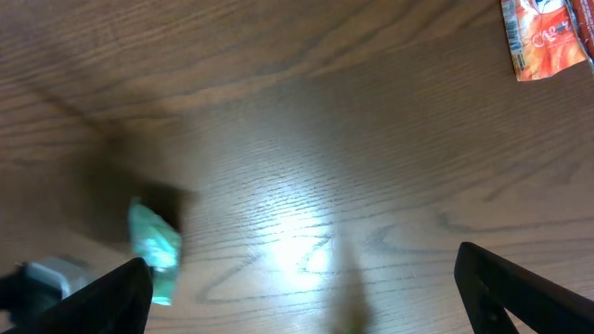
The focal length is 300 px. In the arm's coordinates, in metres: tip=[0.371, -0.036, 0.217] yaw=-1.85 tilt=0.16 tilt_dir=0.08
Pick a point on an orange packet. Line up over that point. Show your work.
Orange packet: at (545, 47)
Going straight down, the gripper lands at: (308, 139)
Offset right in the image ≈ 0.196 m
Offset up in the image ≈ 0.086 m
Image right, in the arm's axes = (cos(yaw), sin(yaw)) = (cos(-1.85), sin(-1.85)) = (-0.276, -0.961)
Image up, in the arm's axes = (-sin(yaw), cos(yaw)) = (0.961, -0.276)
Move = offset right × image right + offset up × image up = 0.196 × (-0.276, -0.961) + 0.086 × (0.961, -0.276) = (0.029, -0.212) m
New position = tip + move = (0.371, -0.036) + (0.029, -0.212) = (0.400, -0.248) m
Length of the move = √(0.029² + (-0.212)²) = 0.214 m
Lined up already (within 0.02 m)? 0.214 ≥ 0.02, so no
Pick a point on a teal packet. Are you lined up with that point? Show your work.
Teal packet: at (155, 237)
Going straight down, the gripper lands at: (308, 139)
Offset right in the image ≈ -0.162 m
Offset up in the image ≈ -0.104 m
Image right, in the arm's axes = (cos(yaw), sin(yaw)) = (cos(-1.85), sin(-1.85)) = (-0.276, -0.961)
Image up, in the arm's axes = (-sin(yaw), cos(yaw)) = (0.961, -0.276)
Move = offset right × image right + offset up × image up = -0.162 × (-0.276, -0.961) + (-0.104) × (0.961, -0.276) = (-0.055, 0.184) m
New position = tip + move = (0.371, -0.036) + (-0.055, 0.184) = (0.316, 0.148) m
Length of the move = √((-0.055)² + 0.184²) = 0.192 m
Lined up (within 0.02 m)? 0.192 ≥ 0.02, so no
